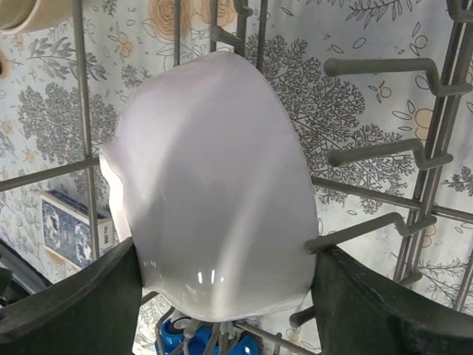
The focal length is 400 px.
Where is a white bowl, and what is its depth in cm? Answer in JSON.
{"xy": [204, 162], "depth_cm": 12.2}
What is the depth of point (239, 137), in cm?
12.2
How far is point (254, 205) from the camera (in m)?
0.121
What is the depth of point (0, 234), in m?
0.521
